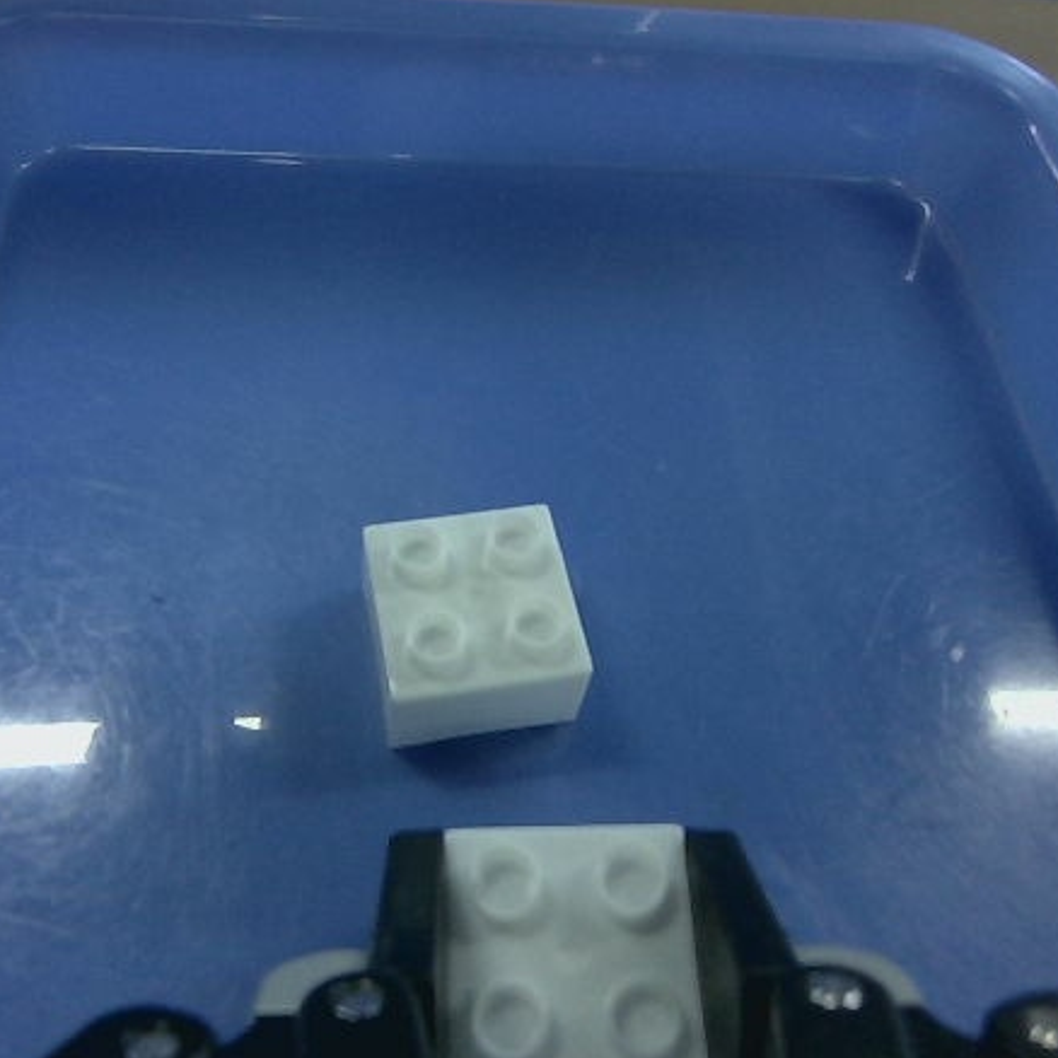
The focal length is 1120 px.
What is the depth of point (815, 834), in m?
0.184
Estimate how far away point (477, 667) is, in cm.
17.3
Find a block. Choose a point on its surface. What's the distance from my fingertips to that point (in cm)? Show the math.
Where the fingertips would meet: pixel (565, 910), depth ≈ 16.0 cm
Block: pixel (479, 631), depth ≈ 17.6 cm
Ahead = object depth - fingertip depth = 17.6 - 16.0 = 1.6 cm
Right of the fingertips ≈ -1.2 cm
Down from the fingertips ≈ -3.8 cm
Straight-line distance = √(ahead² + right² + down²) = √(1.6² + (-1.2)² + (-3.8)²) = 4.3 cm
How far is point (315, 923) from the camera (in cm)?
16.8
